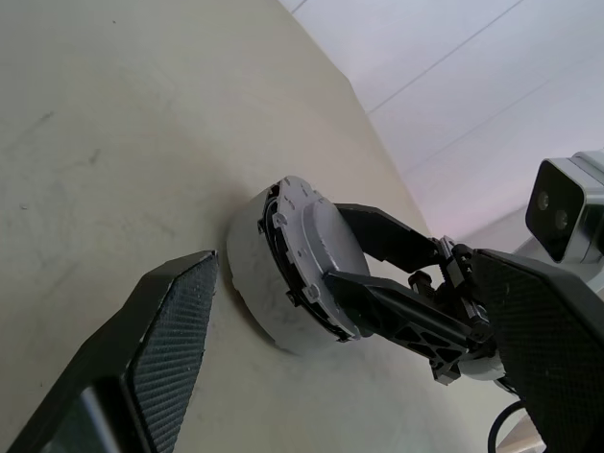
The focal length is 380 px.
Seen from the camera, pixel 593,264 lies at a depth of 0.17 metres.
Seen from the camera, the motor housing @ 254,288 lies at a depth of 0.18 metres.
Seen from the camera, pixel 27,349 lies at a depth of 0.11 metres.
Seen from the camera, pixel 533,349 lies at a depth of 0.08 metres.
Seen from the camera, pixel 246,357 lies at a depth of 0.17 metres.
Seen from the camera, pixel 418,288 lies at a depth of 0.24 metres.
